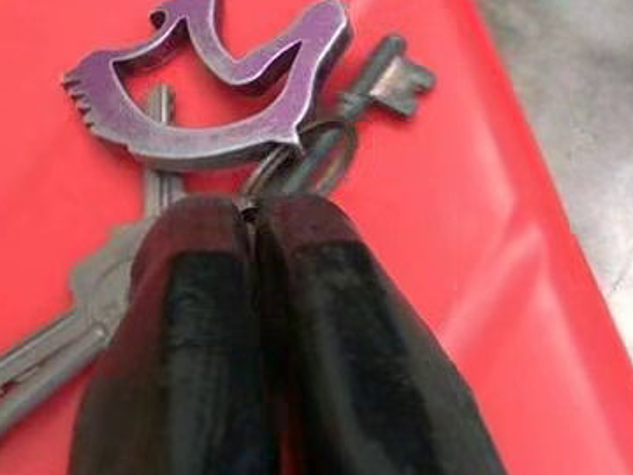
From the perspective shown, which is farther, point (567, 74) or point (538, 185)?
point (567, 74)

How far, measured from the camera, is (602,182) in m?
0.586

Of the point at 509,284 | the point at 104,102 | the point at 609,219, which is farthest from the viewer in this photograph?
the point at 609,219

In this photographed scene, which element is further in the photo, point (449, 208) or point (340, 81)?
point (340, 81)

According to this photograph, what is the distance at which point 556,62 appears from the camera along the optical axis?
0.631 m

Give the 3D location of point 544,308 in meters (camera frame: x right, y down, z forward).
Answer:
(0.034, 0.010, 0.111)

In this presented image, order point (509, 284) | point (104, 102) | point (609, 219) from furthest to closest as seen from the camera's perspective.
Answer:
1. point (609, 219)
2. point (104, 102)
3. point (509, 284)

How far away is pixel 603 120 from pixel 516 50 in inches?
3.89

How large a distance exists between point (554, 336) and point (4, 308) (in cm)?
9.5

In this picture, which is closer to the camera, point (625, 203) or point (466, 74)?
point (466, 74)

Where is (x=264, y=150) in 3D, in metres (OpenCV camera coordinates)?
(-0.010, -0.016, 0.132)

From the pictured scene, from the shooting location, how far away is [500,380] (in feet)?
0.352

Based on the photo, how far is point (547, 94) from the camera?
62.1 cm

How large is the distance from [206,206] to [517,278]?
5.1cm

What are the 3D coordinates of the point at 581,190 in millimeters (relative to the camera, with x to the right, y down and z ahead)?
(207, -38, 586)

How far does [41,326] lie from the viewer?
0.392 feet

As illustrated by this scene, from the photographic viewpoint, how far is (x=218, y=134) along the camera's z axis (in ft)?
0.435

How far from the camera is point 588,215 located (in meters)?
0.579

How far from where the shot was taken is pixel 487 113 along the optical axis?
0.129 meters

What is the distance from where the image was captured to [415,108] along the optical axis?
0.129 m

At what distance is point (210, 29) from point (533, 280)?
0.079 m

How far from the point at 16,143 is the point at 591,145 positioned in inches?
21.23

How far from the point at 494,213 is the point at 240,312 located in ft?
0.219
